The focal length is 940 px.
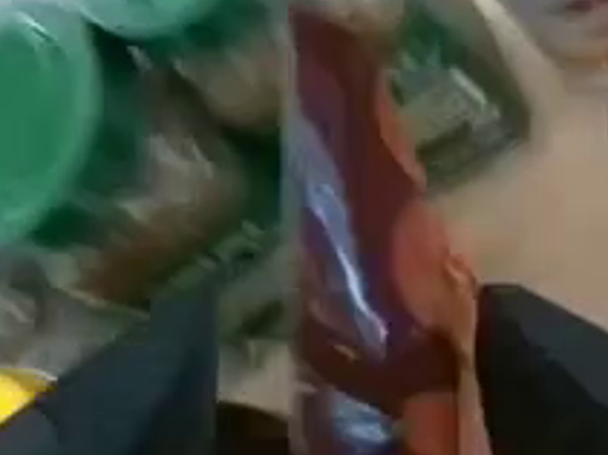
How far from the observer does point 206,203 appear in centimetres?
16.3

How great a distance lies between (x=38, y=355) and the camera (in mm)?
181

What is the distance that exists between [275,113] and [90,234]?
3.8cm

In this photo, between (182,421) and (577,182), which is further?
(577,182)

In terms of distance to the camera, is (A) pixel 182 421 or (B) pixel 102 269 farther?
(B) pixel 102 269

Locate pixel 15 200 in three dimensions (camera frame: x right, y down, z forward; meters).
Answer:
(-0.045, -0.004, 0.144)

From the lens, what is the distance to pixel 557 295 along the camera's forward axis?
204 mm

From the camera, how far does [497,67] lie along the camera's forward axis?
18.6 cm

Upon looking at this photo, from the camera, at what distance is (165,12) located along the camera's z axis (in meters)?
0.13

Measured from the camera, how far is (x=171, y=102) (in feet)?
0.51

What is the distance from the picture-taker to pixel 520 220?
8.34 inches

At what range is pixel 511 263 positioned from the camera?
0.21m

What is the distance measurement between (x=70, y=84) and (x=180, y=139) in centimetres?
2.2

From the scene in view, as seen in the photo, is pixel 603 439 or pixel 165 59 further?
pixel 165 59

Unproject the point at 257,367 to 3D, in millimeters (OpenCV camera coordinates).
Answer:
(-12, 35, 235)

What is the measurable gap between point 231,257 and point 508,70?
2.97 inches

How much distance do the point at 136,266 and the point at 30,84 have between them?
0.127ft
